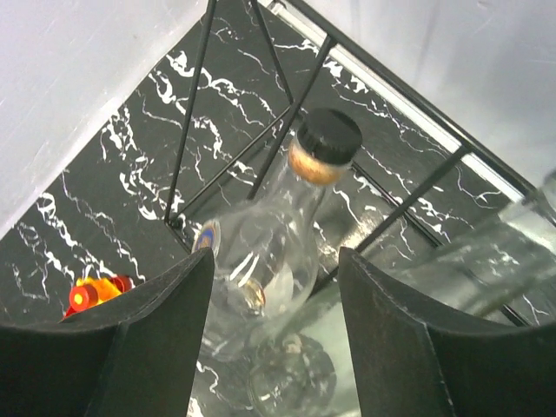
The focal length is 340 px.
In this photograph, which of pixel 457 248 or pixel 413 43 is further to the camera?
pixel 413 43

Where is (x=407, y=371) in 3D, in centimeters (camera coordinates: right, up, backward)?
(2.8, -3.4, -7.2)

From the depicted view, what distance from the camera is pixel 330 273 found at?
0.327 meters

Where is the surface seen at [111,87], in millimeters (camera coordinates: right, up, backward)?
(-210, 157, -426)

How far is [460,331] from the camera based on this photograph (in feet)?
0.211

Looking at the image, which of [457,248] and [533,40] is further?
[533,40]

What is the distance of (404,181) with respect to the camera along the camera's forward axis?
1.146 ft

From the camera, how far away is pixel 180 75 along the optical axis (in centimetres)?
42.6

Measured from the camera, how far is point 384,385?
87mm

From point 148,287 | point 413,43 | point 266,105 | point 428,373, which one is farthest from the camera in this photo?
point 266,105

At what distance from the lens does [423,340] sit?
0.064 metres

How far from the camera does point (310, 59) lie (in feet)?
1.280

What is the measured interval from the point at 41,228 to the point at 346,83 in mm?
423

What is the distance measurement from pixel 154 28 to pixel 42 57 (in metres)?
0.130

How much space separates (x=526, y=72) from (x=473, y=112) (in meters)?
0.087

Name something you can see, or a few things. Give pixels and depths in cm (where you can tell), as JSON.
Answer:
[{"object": "black thin-wire wine rack", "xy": [417, 197]}, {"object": "black cap", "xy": [329, 135], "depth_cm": 14.5}]

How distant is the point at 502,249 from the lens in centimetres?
13.5

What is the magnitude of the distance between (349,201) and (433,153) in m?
0.098
